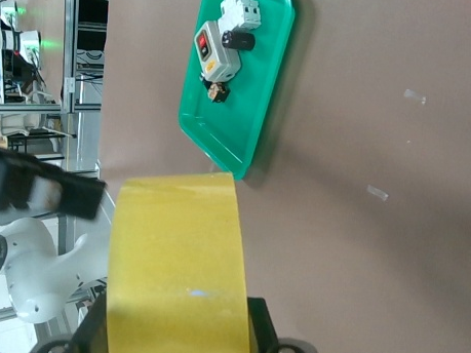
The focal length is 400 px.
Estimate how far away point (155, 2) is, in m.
1.021
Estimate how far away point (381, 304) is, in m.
0.521
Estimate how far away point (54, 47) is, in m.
2.090
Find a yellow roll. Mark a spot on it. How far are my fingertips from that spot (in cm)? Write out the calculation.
Where the fingertips would meet: at (184, 317), depth: about 16.4 cm
Yellow roll: at (178, 295), depth: about 14.1 cm
Ahead = object depth - fingertip depth = 14.1 - 16.4 = -2.3 cm
Right of the fingertips: about -0.1 cm
Down from the fingertips: about -1.6 cm
Straight-line distance = sqrt(ahead^2 + right^2 + down^2) = sqrt((-2.3)^2 + (-0.1)^2 + (-1.6)^2) = 2.8 cm
